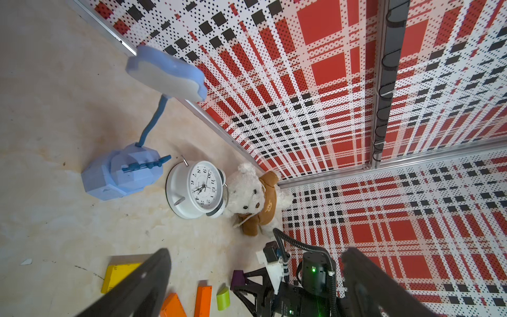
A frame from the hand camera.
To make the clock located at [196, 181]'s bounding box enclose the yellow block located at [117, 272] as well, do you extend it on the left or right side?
Left.
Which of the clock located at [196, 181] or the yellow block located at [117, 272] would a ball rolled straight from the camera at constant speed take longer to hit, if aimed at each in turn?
The clock.
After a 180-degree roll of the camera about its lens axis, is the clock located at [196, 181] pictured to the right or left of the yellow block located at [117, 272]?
Left.
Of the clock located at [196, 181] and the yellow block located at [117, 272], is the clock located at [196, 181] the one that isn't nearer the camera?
Yes.
